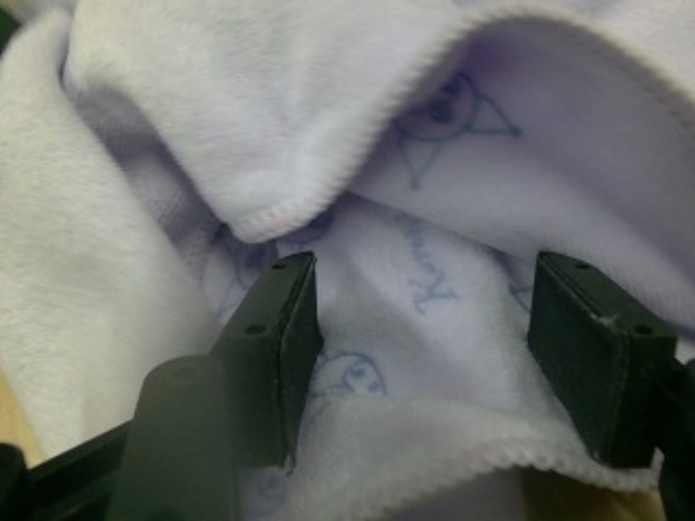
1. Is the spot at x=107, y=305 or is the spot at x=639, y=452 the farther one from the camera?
Ranking the spot at x=107, y=305 and the spot at x=639, y=452 by depth, the farther comes out as the spot at x=107, y=305.
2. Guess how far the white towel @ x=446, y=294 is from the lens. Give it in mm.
The white towel @ x=446, y=294 has a depth from the camera of 103 mm.
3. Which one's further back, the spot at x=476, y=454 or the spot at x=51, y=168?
Depth comparison of the spot at x=476, y=454 and the spot at x=51, y=168: the farther is the spot at x=51, y=168.
